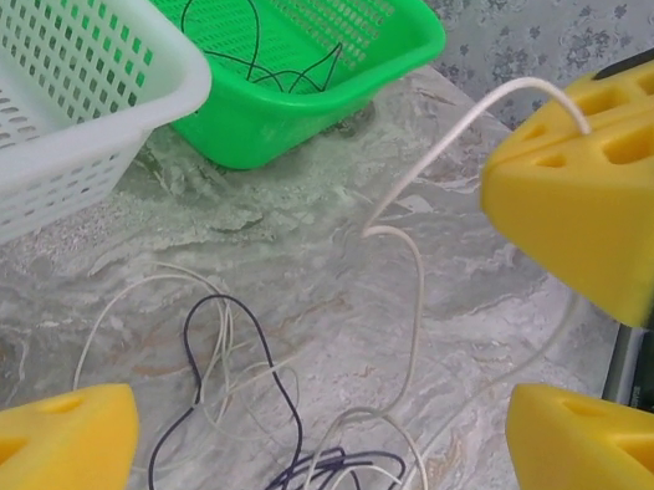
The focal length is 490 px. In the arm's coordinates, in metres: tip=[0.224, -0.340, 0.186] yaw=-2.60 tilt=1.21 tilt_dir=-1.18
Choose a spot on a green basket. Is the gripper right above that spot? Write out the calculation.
Green basket: at (285, 116)
Going straight down, the gripper lands: below the image
Offset right in the image ≈ 0.006 m
Offset up in the image ≈ 0.197 m
Image right, in the arm's axes = (cos(yaw), sin(yaw)) = (cos(-2.60), sin(-2.60)) = (-0.857, -0.516)
Image up, in the arm's axes = (-sin(yaw), cos(yaw)) = (0.516, -0.857)
Move = offset right × image right + offset up × image up = 0.006 × (-0.857, -0.516) + 0.197 × (0.516, -0.857) = (0.097, -0.172) m
Goal = tip + move = (0.224, -0.340) + (0.097, -0.172) = (0.321, -0.512) m
Distance to move = √(0.097² + (-0.172)²) = 0.197 m
Lined up (within 0.02 m)? 0.197 ≥ 0.02, so no
